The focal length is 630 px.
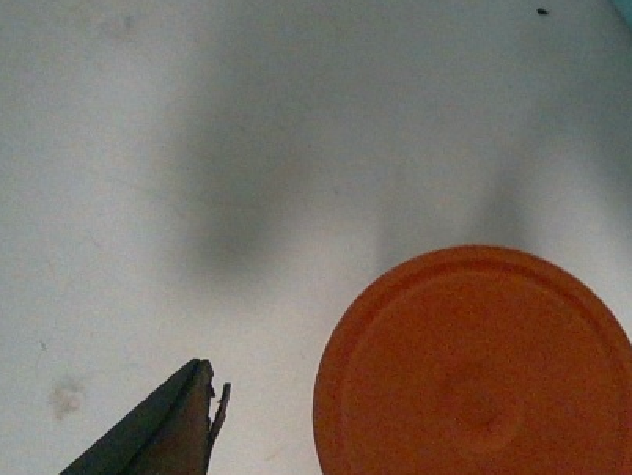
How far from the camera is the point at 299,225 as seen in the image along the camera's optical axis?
17.8 centimetres

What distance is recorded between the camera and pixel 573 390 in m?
0.08

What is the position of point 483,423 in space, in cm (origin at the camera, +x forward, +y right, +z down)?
(8.2, 2.2, 2.5)

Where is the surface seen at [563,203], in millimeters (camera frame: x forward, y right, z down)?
(170, 70, -9)

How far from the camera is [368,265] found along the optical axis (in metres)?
0.17

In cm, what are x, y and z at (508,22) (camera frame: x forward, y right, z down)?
(18.8, 6.0, -6.7)

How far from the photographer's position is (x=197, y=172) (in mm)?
187

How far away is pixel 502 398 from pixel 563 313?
0.048 ft

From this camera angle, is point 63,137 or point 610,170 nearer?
point 610,170

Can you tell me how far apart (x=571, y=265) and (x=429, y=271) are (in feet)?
0.30

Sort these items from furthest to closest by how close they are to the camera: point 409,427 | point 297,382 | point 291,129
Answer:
point 291,129 > point 297,382 > point 409,427

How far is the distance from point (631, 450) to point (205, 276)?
0.408 feet

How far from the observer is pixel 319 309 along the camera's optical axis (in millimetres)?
171

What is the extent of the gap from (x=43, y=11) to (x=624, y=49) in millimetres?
184

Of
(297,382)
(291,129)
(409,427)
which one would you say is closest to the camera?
(409,427)

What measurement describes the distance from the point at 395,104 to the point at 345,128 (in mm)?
17

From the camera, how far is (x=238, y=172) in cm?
18.5

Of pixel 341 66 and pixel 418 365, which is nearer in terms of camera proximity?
pixel 418 365

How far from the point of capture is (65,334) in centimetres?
18.0

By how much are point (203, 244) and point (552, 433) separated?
12.1 cm

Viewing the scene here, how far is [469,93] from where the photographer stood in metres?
0.18

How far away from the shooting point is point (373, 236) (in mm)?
174
